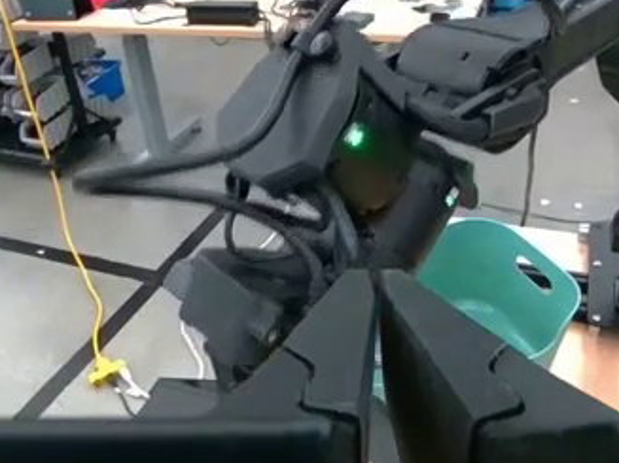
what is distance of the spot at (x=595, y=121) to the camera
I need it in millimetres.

~3093 millimetres

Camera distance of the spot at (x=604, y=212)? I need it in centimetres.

~244.0 centimetres

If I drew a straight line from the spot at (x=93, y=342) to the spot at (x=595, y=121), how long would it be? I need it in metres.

~2.594 metres

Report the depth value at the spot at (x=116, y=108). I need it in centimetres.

~351.0 centimetres

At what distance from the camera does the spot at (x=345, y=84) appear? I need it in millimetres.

~246 millimetres

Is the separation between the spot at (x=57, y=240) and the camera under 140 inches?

Yes

